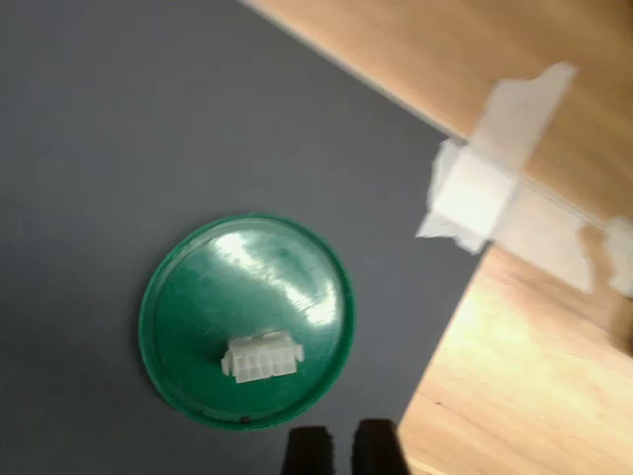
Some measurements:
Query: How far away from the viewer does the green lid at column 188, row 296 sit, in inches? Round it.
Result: 9 inches.
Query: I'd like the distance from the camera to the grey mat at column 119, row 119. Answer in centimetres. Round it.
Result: 23 centimetres.
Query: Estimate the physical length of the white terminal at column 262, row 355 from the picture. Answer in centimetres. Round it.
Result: 3 centimetres.
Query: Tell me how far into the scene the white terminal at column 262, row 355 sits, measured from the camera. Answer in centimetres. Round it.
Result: 22 centimetres.
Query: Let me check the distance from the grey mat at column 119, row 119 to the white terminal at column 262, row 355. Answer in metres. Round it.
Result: 0.11 metres.
